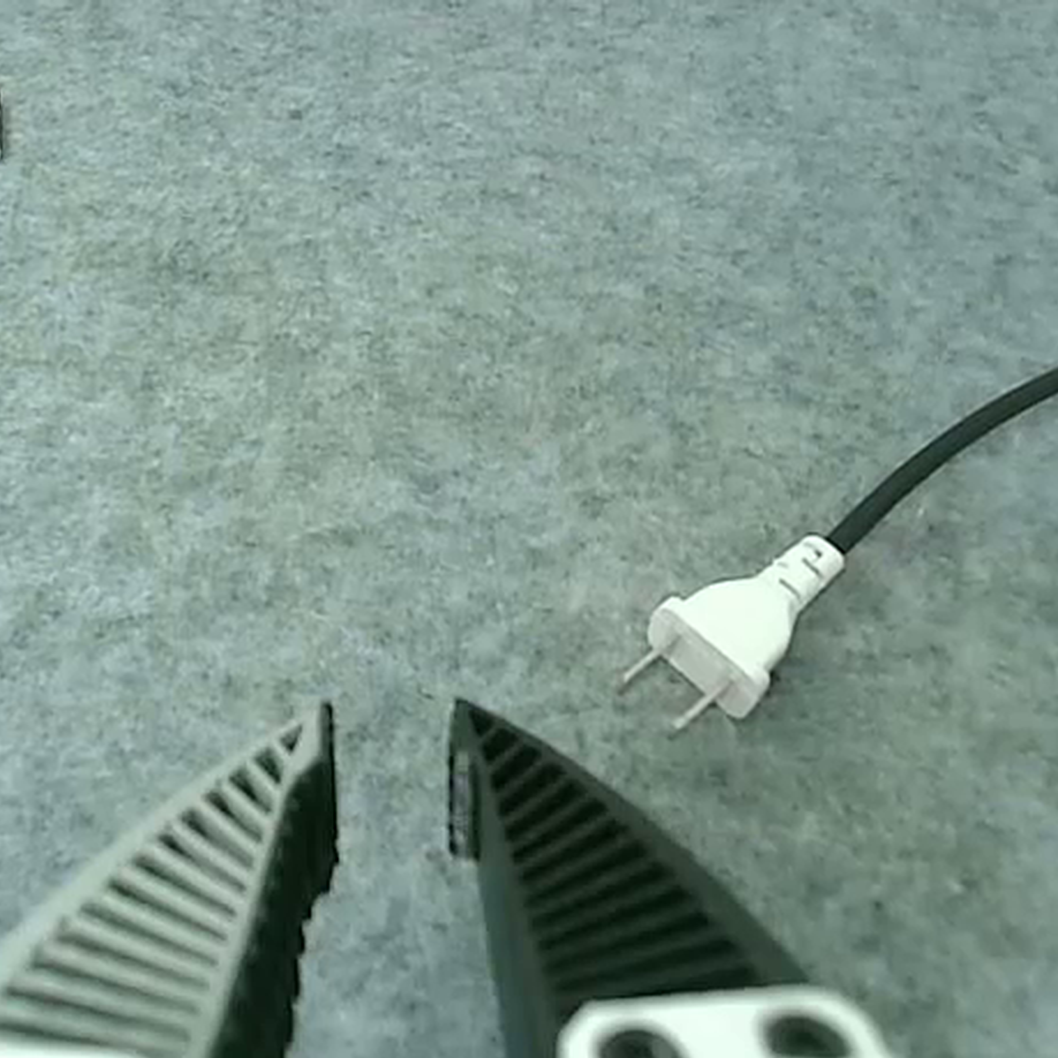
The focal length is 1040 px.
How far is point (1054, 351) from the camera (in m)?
0.244
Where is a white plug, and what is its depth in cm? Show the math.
Pixel: (722, 635)
Edge pixels: (690, 597), (783, 654)
Size in the image = √((783 − 690)² + (654 − 597)²) = 109 px
Real size ≈ 1.9 cm
Distance from the camera = focal length × real size / size in the image = 1040 × 1.9 / 109 = 18.1 cm
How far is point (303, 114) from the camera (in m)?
0.287
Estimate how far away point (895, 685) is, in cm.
19.9
